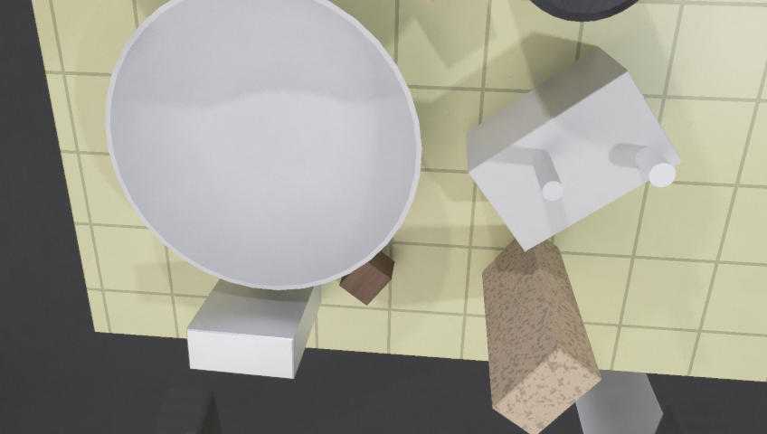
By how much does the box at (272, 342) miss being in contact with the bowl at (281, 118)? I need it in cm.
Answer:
1.2 cm
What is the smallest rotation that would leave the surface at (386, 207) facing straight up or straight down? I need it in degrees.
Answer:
61 deg
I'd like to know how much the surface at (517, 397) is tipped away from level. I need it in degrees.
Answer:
0 deg
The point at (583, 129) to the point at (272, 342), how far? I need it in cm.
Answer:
21.7 cm
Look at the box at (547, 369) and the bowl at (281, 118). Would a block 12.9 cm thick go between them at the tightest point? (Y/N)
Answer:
N
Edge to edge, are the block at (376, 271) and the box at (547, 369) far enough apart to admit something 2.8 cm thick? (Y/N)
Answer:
Y
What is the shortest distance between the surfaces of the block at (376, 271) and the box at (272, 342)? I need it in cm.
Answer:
1.7 cm
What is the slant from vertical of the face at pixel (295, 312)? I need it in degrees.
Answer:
0 deg
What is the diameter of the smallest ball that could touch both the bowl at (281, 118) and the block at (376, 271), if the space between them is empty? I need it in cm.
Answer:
2.0 cm
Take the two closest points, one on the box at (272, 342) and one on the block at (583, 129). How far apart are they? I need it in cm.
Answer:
14.1 cm
